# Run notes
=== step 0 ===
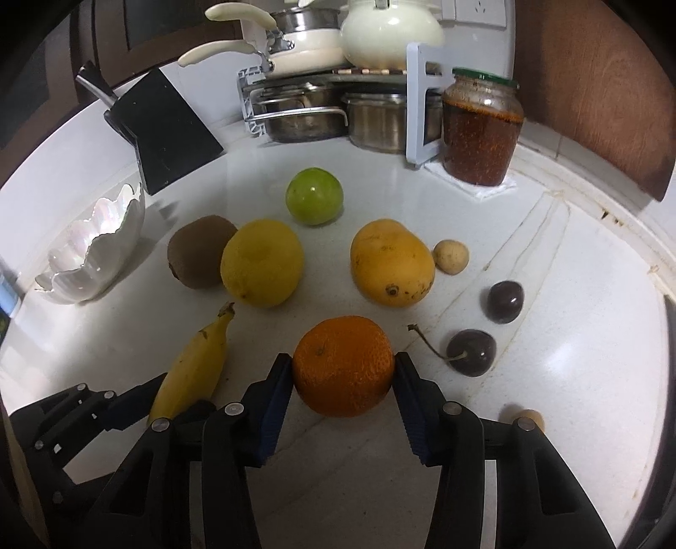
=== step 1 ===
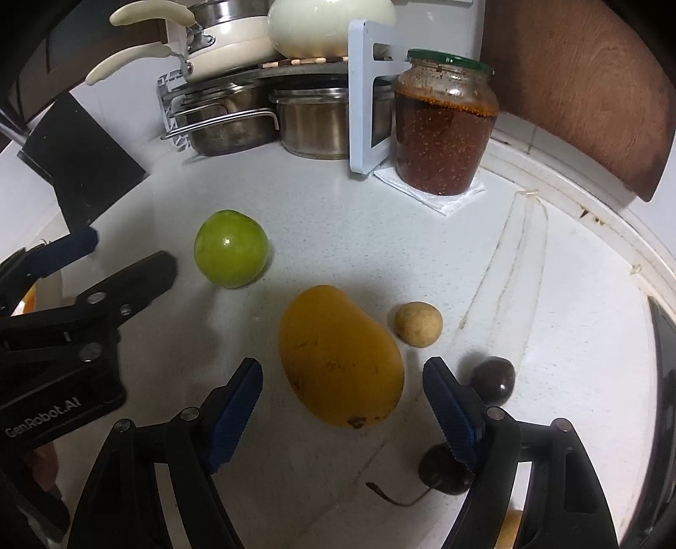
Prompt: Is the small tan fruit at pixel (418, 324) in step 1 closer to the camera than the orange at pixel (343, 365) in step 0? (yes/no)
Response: No.

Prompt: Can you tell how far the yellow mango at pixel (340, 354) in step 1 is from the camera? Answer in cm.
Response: Approx. 10.0 centimetres.

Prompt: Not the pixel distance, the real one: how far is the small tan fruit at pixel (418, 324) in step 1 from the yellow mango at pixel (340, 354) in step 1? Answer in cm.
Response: Approx. 5.2 centimetres.

